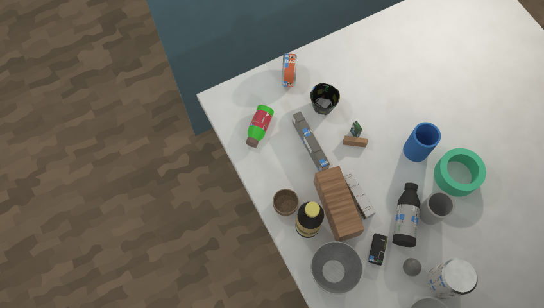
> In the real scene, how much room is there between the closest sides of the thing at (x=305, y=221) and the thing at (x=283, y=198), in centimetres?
1.3
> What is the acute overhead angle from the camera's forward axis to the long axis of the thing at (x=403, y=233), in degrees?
13
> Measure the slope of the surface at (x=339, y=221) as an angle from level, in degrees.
0
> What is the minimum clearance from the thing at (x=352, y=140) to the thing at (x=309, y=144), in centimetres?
6.6
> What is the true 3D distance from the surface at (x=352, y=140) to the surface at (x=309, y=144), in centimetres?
11.2
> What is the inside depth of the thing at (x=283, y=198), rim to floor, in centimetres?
3.2
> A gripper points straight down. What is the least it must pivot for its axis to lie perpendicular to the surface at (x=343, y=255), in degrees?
50
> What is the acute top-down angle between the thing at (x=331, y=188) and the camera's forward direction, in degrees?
18
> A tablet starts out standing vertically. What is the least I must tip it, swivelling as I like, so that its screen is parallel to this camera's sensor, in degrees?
68
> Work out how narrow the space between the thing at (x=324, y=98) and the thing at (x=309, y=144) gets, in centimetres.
3.5
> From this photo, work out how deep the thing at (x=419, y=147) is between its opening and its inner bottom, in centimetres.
9.3
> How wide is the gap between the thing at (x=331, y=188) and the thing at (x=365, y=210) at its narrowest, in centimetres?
0.6
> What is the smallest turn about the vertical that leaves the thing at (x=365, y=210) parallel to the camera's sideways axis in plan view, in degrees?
64
